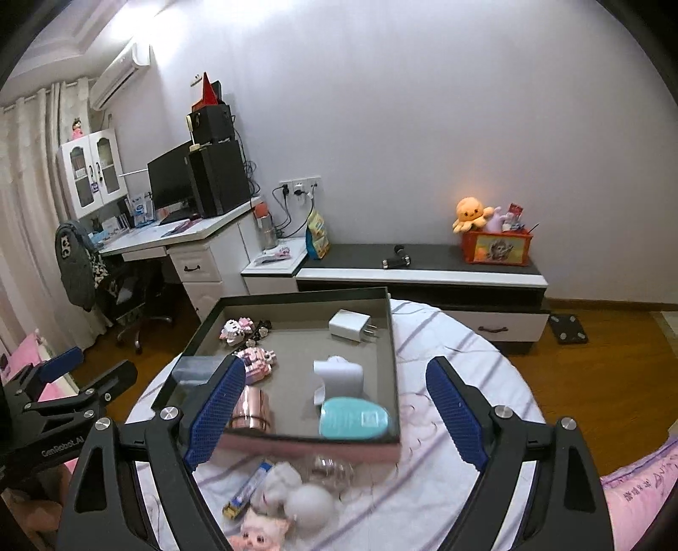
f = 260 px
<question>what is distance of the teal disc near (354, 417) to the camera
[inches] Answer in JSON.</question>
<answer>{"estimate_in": 9.0}</answer>
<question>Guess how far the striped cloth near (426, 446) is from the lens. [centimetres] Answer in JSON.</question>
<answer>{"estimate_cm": 21.9}</answer>
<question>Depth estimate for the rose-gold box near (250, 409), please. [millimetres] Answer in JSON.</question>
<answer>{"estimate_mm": 243}</answer>
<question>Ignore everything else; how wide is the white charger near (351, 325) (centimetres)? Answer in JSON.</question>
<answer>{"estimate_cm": 4.0}</answer>
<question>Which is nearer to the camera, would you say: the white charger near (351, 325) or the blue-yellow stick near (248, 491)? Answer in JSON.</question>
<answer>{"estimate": "blue-yellow stick"}</answer>
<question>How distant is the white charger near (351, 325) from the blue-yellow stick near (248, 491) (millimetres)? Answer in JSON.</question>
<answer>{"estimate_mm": 253}</answer>
